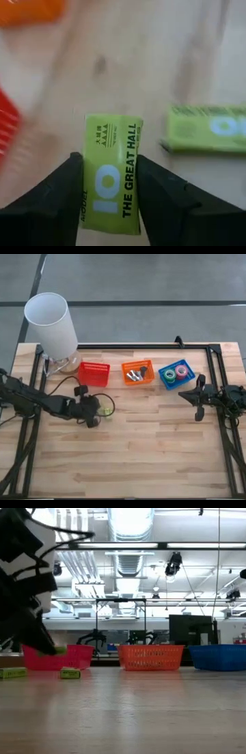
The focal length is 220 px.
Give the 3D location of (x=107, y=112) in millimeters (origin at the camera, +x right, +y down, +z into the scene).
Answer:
(-13, -8, 176)

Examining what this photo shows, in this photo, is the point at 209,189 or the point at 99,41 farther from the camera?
the point at 99,41

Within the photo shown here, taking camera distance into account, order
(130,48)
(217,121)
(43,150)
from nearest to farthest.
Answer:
(217,121)
(43,150)
(130,48)

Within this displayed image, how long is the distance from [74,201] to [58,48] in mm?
179

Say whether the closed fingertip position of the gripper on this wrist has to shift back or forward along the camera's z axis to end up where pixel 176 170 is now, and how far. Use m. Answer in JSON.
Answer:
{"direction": "forward", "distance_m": 0.041}

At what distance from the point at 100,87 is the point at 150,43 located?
60 millimetres

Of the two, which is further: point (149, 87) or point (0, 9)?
point (0, 9)

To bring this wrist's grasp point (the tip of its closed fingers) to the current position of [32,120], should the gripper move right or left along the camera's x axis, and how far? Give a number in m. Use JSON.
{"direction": "left", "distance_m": 0.071}

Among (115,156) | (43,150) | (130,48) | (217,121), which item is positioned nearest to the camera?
(115,156)

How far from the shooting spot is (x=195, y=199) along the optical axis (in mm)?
67

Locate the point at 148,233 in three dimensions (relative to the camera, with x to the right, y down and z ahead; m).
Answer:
(0.010, 0.043, 0.088)

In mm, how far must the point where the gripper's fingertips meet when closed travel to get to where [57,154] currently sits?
71

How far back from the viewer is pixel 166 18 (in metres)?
0.211

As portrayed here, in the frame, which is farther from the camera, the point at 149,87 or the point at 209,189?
the point at 149,87

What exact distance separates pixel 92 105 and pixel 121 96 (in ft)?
0.080

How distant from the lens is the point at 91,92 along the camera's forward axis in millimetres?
187

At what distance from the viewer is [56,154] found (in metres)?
0.165

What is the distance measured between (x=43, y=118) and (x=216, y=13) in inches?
6.85

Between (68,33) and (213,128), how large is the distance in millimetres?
167

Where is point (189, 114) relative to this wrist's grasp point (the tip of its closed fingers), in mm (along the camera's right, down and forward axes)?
(48, -25, 36)

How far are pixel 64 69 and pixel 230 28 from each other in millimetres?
143

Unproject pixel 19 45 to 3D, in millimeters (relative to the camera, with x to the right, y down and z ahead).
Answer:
(-113, -85, 227)

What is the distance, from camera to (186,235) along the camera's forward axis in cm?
6.2

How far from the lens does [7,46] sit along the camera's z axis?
23.0cm

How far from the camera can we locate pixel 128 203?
0.293 feet

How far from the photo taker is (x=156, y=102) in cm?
17.4

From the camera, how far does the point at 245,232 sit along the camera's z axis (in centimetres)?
4.3
